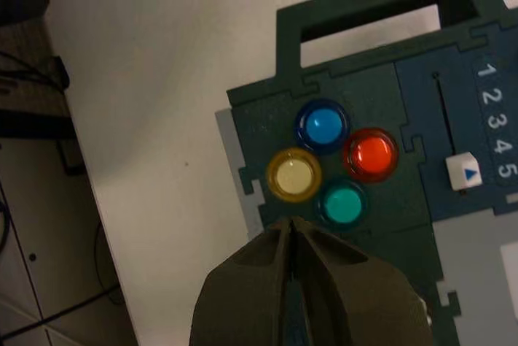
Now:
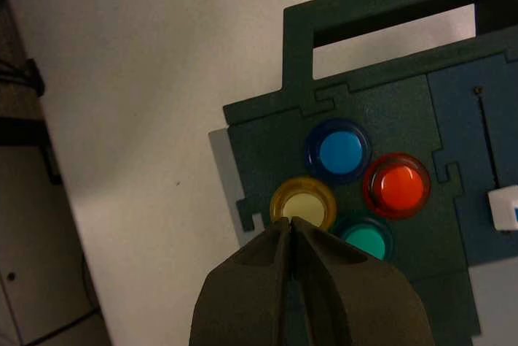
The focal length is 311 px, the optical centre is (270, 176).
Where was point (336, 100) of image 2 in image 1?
[320, 84]
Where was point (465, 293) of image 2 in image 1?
[429, 244]
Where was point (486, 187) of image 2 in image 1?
[444, 155]
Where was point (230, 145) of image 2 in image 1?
[233, 122]
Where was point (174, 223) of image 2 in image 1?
[183, 200]
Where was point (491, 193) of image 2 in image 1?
[448, 159]
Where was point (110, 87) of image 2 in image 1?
[126, 80]
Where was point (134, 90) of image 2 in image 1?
[147, 83]
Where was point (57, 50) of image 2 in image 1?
[79, 47]
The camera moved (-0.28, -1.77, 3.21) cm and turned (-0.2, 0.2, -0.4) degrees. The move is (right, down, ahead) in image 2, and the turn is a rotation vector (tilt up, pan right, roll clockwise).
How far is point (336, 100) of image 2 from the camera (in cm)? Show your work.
In image 1: (320, 84)
Lens distortion: small
With the camera's turn undone = (320, 84) rotated by (0.2, -0.2, 0.4) degrees = (320, 83)
Shift in y = 83 - 100 = -17 px
Pixels from centre = 83 - 176 = -93 px
Depth = (focal length × move down - pixels from centre × move ahead) / shift = (311 × (-1.77) - (-93) × 3.21) / (-17) = (-550.47 - (-298.53)) / (-17) = -251.94 / (-17) = 14.8 cm
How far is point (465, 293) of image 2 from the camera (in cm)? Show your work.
In image 1: (429, 244)
Lens distortion: small
With the camera's turn undone = (429, 244) rotated by (0.2, -0.2, 0.4) degrees = (427, 244)
Shift in y = 244 - 293 = -49 px
Pixels from centre = 244 - 176 = 68 px
Depth = (focal length × move down - pixels from centre × move ahead) / shift = (311 × (-1.77) - 68 × 3.21) / (-49) = (-550.47 - 218.28) / (-49) = -768.75 / (-49) = 15.7 cm
